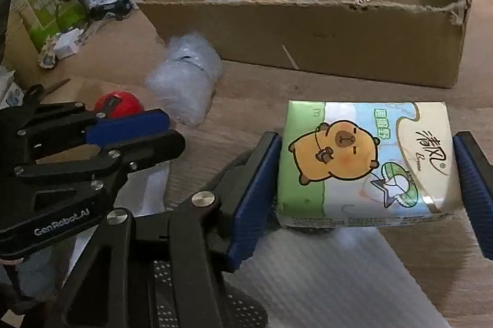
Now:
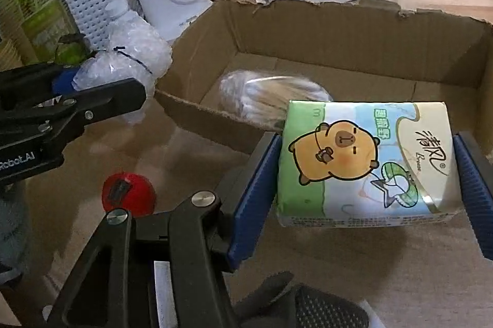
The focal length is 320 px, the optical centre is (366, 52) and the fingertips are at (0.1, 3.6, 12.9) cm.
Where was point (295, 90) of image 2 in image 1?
out of view
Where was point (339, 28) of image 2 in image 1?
out of view
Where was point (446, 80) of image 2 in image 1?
out of view
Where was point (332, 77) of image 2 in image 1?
out of view
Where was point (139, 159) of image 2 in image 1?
[130, 80]
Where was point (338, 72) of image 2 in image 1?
out of view
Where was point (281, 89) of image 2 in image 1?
out of view
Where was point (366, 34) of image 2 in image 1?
out of view
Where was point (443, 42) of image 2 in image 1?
out of view
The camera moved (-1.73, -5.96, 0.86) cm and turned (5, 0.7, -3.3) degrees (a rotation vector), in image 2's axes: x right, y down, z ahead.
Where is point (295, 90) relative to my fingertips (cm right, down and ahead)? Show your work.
Match in image 1: out of view, so can't triangulate
Depth by eye ≈ 22.5 cm
Right of the camera = (x − centre x) × depth ÷ focal length = (295 − 366) × 22.5 ÷ 320 = -5.0 cm
Down from the camera = (y − centre y) × depth ÷ focal length = (90 − 52) × 22.5 ÷ 320 = 2.7 cm
Offset = (right, down, depth) − fingertips = (-5.0, 2.7, 22.5) − (0.1, 3.6, 12.9) = (-5.1, -0.9, 9.6) cm
Is that point where the fingertips would close? no
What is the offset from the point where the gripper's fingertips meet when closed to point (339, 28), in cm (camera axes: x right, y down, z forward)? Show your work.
Match in image 1: out of view, so can't triangulate
Depth by eye ≈ 27.6 cm
Right of the camera = (x − centre x) × depth ÷ focal length = (339 − 366) × 27.6 ÷ 320 = -2.3 cm
Down from the camera = (y − centre y) × depth ÷ focal length = (28 − 52) × 27.6 ÷ 320 = -2.1 cm
Offset = (right, down, depth) − fingertips = (-2.3, -2.1, 27.6) − (0.1, 3.6, 12.9) = (-2.4, -5.7, 14.7) cm
Is that point where the fingertips would close? no
